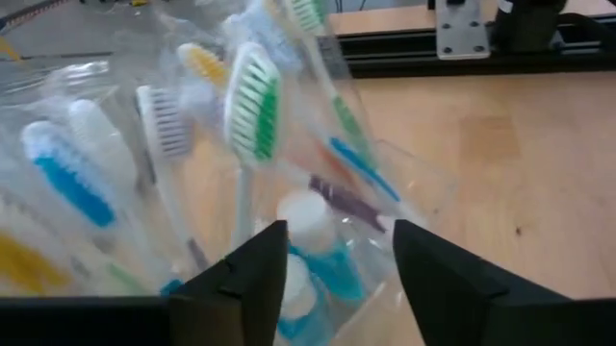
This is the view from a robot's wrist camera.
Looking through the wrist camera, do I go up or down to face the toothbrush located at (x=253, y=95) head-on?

Up.

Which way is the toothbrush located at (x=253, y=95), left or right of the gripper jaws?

Left.

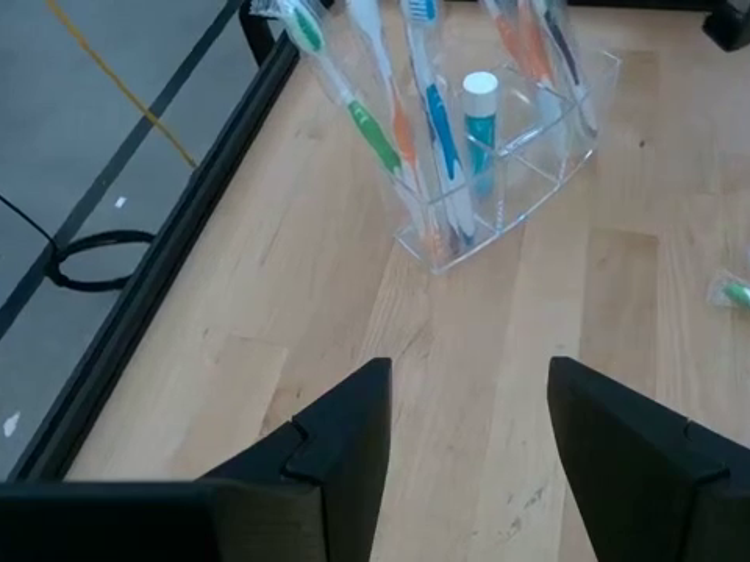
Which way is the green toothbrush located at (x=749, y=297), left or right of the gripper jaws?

Right.

